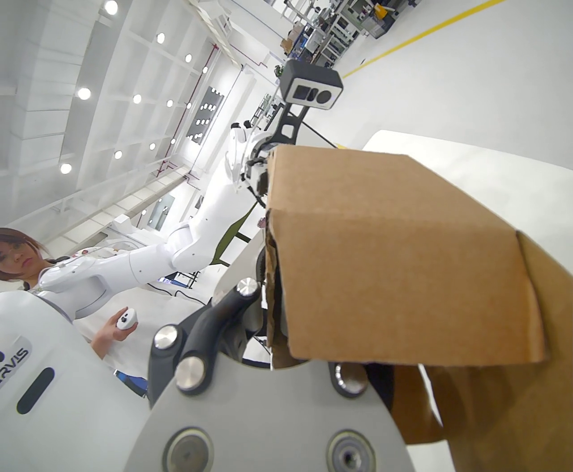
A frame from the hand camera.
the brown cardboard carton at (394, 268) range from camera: 5.5 centimeters
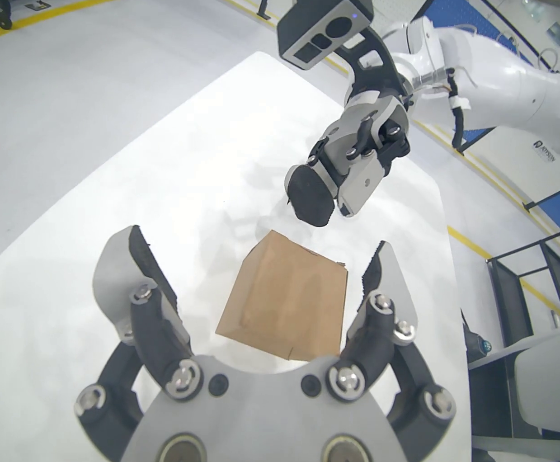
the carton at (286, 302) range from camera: 15.8 centimeters
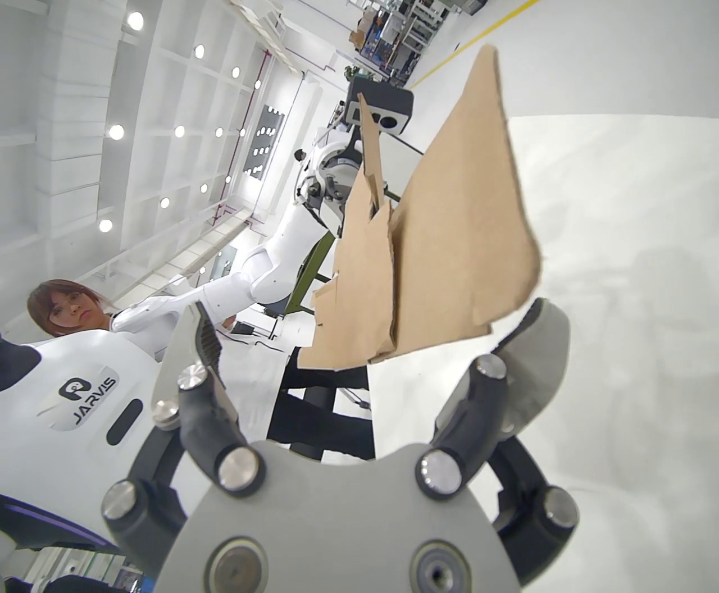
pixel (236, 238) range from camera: 650.9 centimeters
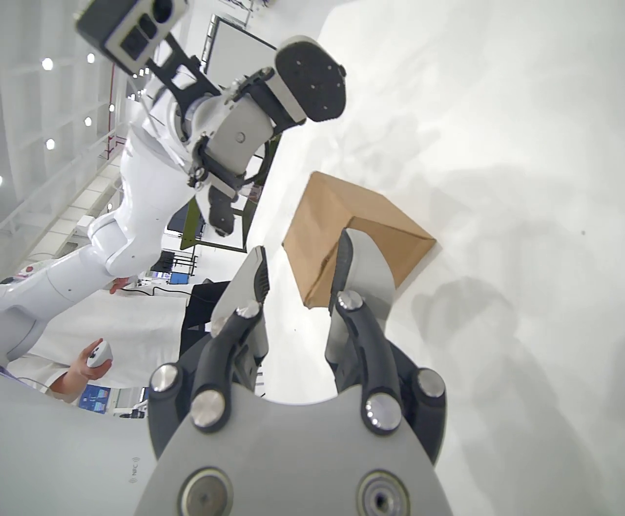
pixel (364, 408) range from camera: 5.4 centimeters
